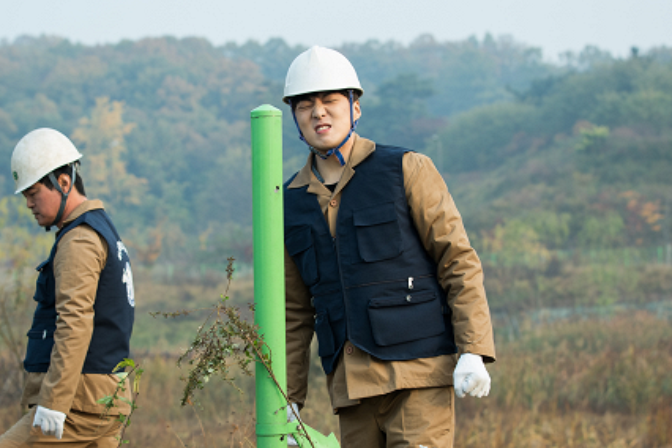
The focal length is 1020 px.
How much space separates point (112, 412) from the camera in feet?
16.6

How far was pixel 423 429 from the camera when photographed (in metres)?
4.03

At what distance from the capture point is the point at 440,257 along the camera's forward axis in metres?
4.22

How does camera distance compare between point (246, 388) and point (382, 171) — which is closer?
point (382, 171)

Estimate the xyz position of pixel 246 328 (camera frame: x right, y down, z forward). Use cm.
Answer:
(-34, 40, 392)

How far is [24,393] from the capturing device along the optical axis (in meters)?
5.15

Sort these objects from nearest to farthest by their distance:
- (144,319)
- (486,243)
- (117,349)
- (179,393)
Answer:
1. (117,349)
2. (179,393)
3. (144,319)
4. (486,243)

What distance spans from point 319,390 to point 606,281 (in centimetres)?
2581

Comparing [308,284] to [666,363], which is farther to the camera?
[666,363]

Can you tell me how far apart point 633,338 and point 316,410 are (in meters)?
13.5

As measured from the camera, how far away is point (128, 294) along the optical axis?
5102 mm

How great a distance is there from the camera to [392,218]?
4.17 meters

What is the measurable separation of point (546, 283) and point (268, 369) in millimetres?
39302

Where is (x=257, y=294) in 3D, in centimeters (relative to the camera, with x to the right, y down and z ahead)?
(-30, 27, 396)

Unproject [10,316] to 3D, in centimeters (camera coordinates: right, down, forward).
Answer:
(-487, 138, 1507)

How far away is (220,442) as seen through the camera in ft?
54.9

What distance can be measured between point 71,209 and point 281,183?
1.57 meters

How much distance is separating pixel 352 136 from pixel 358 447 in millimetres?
1326

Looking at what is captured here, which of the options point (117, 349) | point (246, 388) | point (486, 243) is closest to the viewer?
point (117, 349)

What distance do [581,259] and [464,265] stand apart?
43726 millimetres

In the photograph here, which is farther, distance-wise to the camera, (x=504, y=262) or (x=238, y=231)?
(x=238, y=231)

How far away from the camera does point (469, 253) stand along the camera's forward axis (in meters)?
4.19

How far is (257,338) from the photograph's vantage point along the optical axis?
3.89 m
